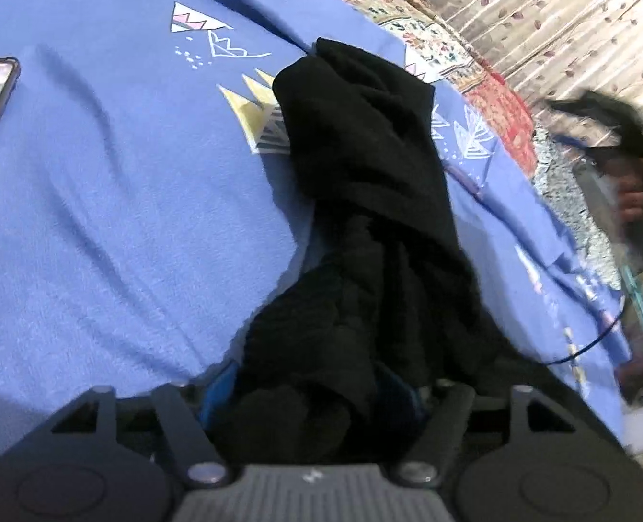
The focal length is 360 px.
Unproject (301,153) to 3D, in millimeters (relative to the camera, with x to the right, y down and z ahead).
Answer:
(-13, -72, 229)

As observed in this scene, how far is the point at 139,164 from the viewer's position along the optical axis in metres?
0.170

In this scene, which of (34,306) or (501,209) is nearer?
(34,306)

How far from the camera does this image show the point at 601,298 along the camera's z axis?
0.677 m

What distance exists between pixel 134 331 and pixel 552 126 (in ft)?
5.148

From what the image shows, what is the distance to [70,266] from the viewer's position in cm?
12.3

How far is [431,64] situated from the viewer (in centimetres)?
51.2

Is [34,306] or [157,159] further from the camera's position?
[157,159]

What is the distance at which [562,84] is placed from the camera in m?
1.023

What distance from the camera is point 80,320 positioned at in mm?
115

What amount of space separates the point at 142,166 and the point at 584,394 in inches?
25.03

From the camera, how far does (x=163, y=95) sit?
20.8 centimetres

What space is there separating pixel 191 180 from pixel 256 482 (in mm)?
170

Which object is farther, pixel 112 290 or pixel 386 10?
pixel 386 10

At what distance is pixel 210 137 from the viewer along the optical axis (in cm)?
21.4

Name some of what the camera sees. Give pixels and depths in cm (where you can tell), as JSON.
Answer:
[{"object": "thin cable", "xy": [591, 346]}, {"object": "black pants", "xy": [365, 183]}, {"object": "blue sheet", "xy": [111, 202], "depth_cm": 14.9}]

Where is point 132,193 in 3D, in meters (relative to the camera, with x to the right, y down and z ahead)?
(-0.094, -0.035, 0.159)
